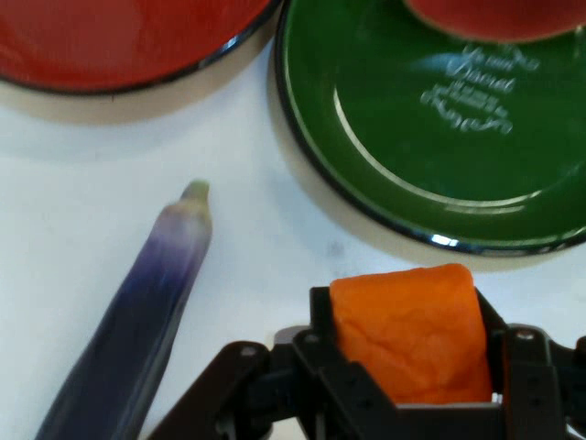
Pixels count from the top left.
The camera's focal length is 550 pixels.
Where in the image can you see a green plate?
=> (385, 120)
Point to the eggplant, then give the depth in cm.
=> (147, 313), 27 cm
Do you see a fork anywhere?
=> no
